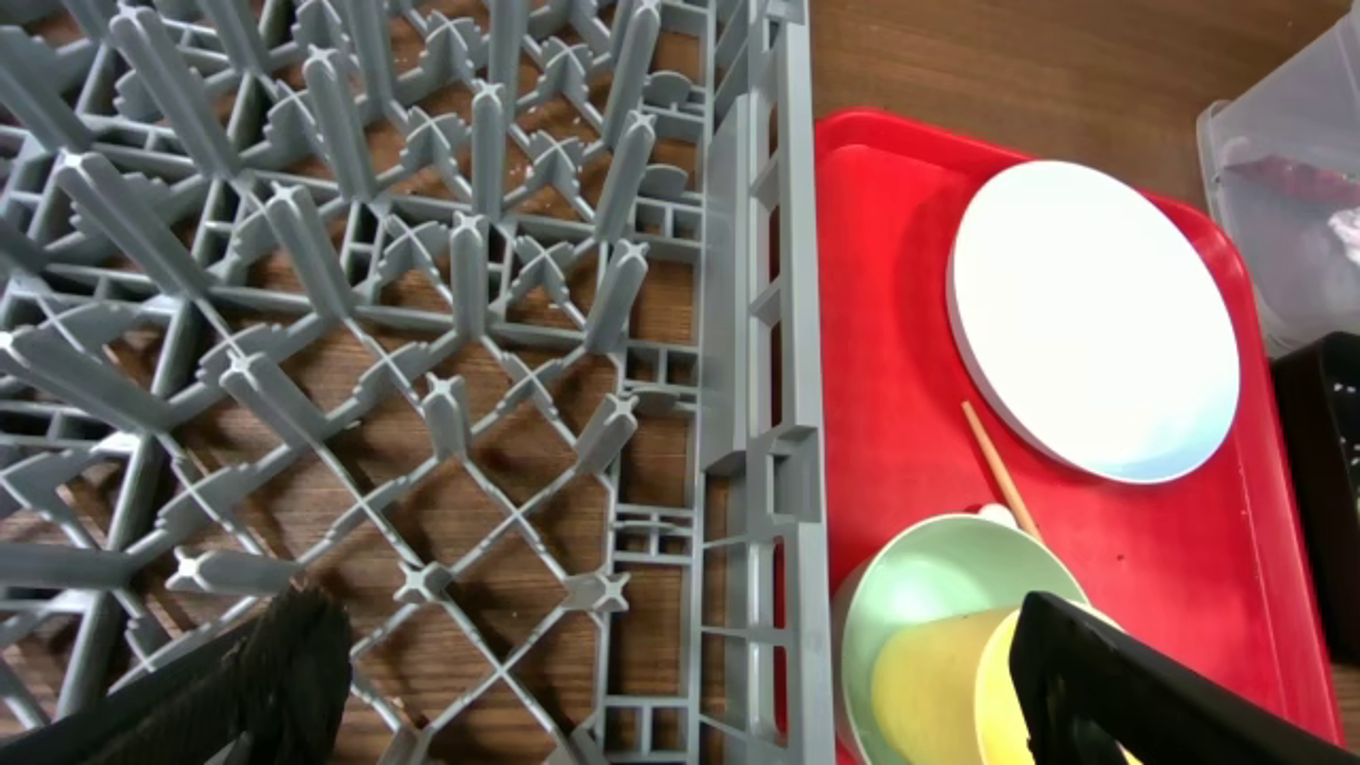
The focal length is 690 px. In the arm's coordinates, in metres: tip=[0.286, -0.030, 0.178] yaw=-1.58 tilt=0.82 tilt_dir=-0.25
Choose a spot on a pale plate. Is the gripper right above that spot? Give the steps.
Pale plate: pixel (1089, 311)
Spot straight below the gripper: (559, 622)
Offset right in the image ≈ 0.284 m
Offset up in the image ≈ 0.168 m
Image right, in the arm's axes = (cos(yaw), sin(yaw)) = (cos(-1.58), sin(-1.58)) = (-0.009, -1.000)
Image up, in the arm's axes = (-sin(yaw), cos(yaw)) = (1.000, -0.009)
Move = offset right × image right + offset up × image up = 0.284 × (-0.009, -1.000) + 0.168 × (1.000, -0.009) = (0.165, -0.286) m
Goal = tip + move = (0.286, -0.030) + (0.165, -0.286) = (0.451, -0.316) m
Length of the move = √(0.165² + (-0.286)²) = 0.330 m
Lined up (within 0.02 m)? 0.330 ≥ 0.02, so no
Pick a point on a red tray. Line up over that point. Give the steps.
Red tray: pixel (1182, 549)
Spot straight below the gripper: (559, 622)
Offset right in the image ≈ 0.323 m
Offset up in the image ≈ 0.038 m
Image right, in the arm's axes = (cos(yaw), sin(yaw)) = (cos(-1.58), sin(-1.58)) = (-0.009, -1.000)
Image up, in the arm's axes = (-sin(yaw), cos(yaw)) = (1.000, -0.009)
Move = offset right × image right + offset up × image up = 0.323 × (-0.009, -1.000) + 0.038 × (1.000, -0.009) = (0.035, -0.323) m
Goal = tip + move = (0.286, -0.030) + (0.035, -0.323) = (0.321, -0.353) m
Length of the move = √(0.035² + (-0.323)²) = 0.325 m
Lined up already (within 0.02 m)? 0.325 ≥ 0.02, so no
